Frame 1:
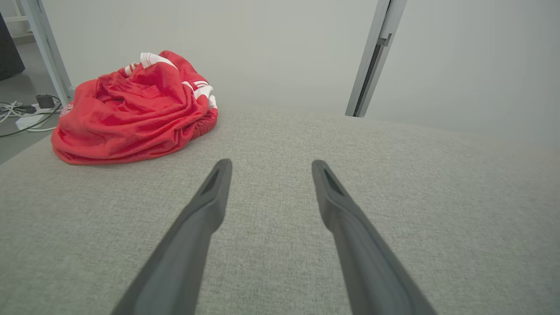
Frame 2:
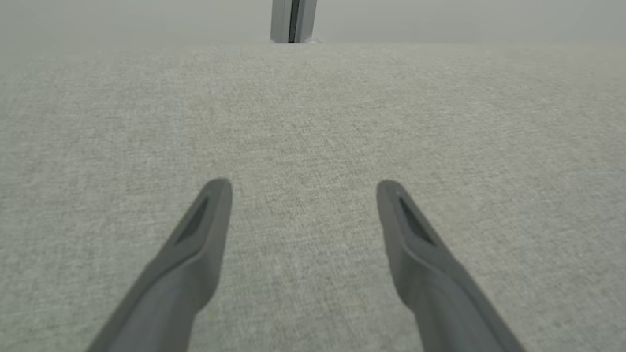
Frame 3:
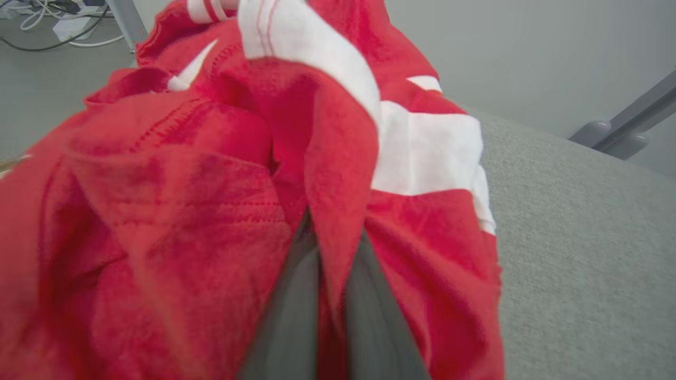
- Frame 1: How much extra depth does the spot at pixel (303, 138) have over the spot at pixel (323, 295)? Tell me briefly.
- 169 mm farther.
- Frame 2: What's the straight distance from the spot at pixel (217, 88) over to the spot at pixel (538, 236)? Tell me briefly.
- Roughly 177 mm in a straight line.
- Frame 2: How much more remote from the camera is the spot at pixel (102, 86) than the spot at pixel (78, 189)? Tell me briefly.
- Around 64 mm deeper.
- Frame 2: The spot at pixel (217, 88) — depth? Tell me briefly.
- Estimated at 222 mm.
